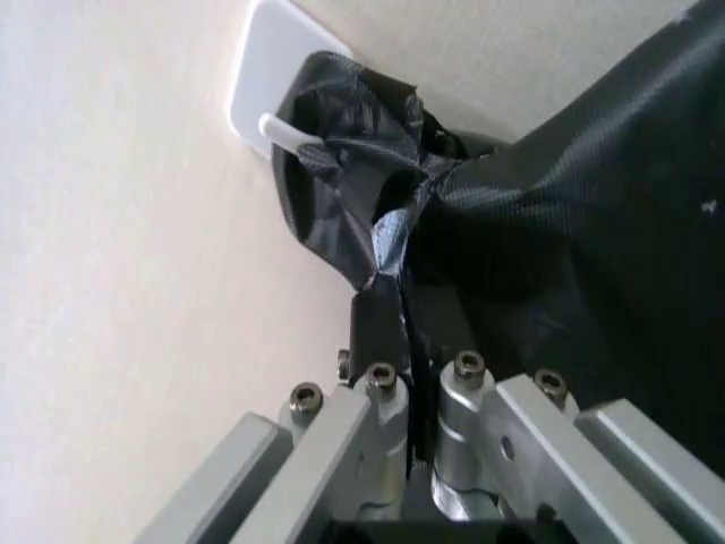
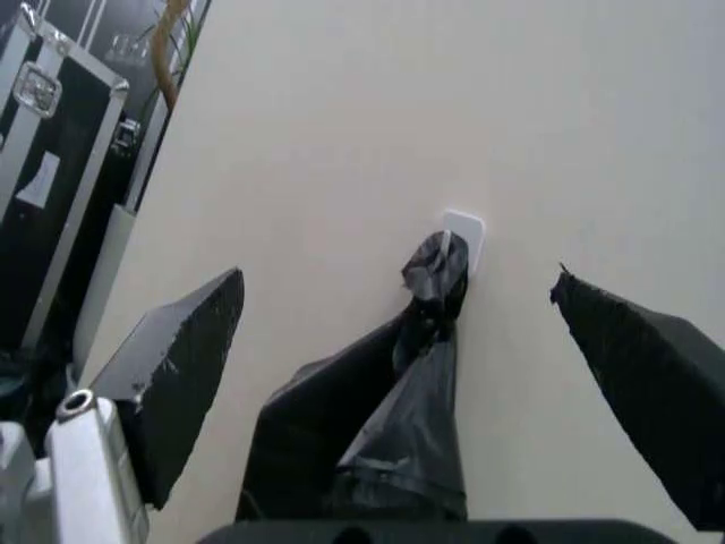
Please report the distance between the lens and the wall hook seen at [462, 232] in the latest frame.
Around 39.4 cm.

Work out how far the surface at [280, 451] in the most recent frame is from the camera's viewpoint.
Around 35.8 cm.

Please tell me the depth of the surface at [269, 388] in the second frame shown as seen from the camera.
Around 47.7 cm.

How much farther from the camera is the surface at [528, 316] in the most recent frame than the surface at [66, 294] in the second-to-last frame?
9.9 cm.

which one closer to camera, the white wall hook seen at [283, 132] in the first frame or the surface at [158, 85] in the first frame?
The white wall hook seen at [283, 132] in the first frame.

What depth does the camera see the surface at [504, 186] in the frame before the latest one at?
Around 12.8 cm.

